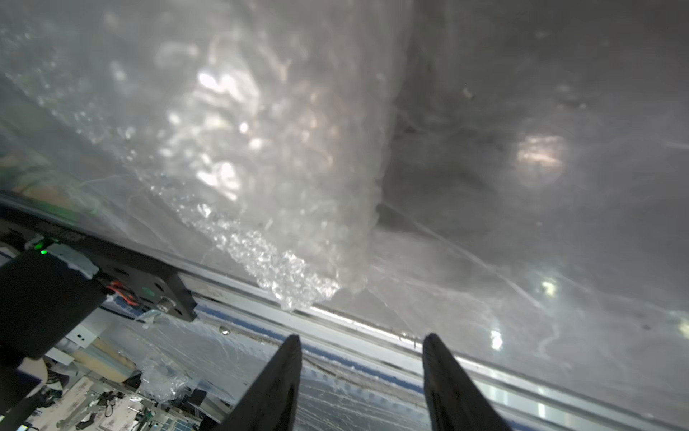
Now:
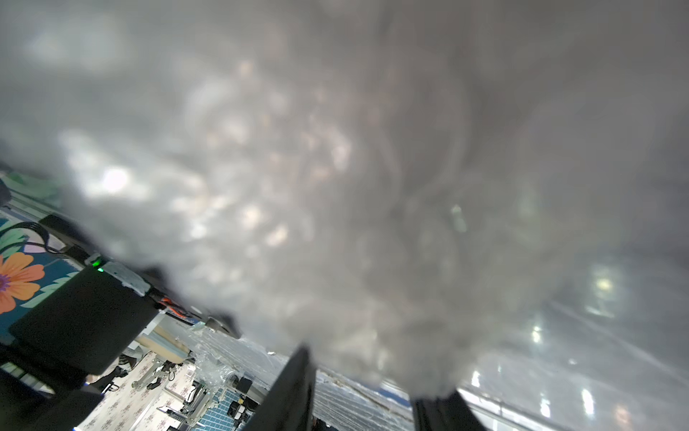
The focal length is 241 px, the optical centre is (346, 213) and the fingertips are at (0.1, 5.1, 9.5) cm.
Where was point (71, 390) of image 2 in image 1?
[6, 367]
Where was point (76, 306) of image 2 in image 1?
[19, 290]
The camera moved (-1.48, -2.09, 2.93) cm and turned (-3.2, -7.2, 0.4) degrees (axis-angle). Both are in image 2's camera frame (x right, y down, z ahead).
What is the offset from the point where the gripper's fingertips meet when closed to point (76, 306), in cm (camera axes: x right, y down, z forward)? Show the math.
In image 1: (19, 290)
Lens distortion: small
Corrected for the turn = (19, 290) rotated by (3.2, 7.2, -0.4) degrees = (97, 268)
Parallax in y = 268 - 306 = -38 px
Pixels from centre = 268 - 213 = 55 px
Depth = (focal length · move down - pixels from centre · move ahead) / parallax = (241 · (-2.09) - 55 · 2.93) / (-38) = (-503.69 - 161.15) / (-38) = -664.84 / (-38) = 17.5 cm
Right of the camera ≈ -19.6 cm
Down from the camera ≈ 6.4 cm
From the fingertips = (right, down, depth) - fingertips = (-19.6, 6.4, 17.5) - (0.1, 5.1, 9.5) = (-19.7, 1.3, 8.0) cm
If I closed now, would that point be between the fingertips? no
